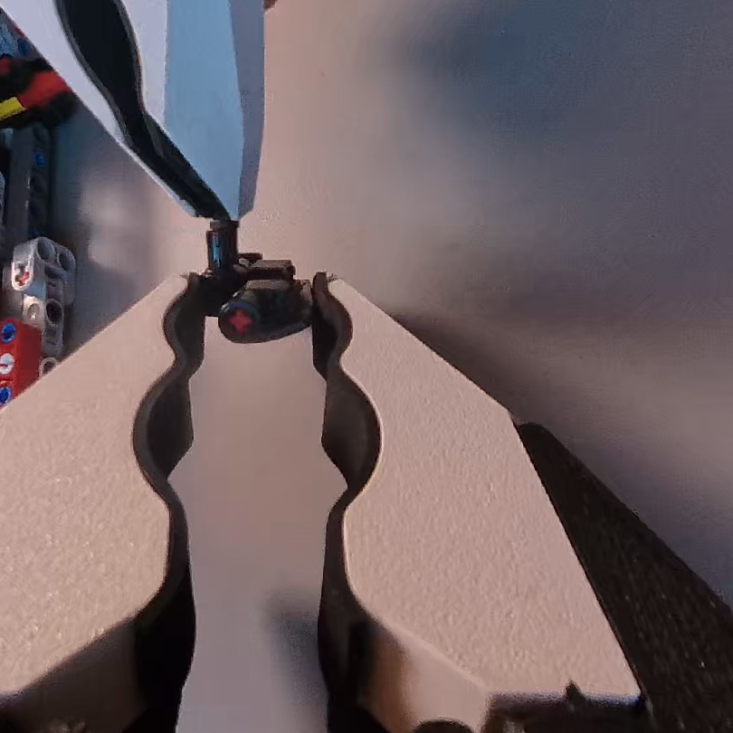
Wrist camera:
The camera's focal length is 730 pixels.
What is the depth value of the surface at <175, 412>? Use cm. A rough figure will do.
That's 10 cm.
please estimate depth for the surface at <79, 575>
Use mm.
Close to 71 mm.
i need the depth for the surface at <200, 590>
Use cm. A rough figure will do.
The depth is 16 cm.
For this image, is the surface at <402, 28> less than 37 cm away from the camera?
Yes
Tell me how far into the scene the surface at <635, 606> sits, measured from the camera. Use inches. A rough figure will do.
3 in from the camera.
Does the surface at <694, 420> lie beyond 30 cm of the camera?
No
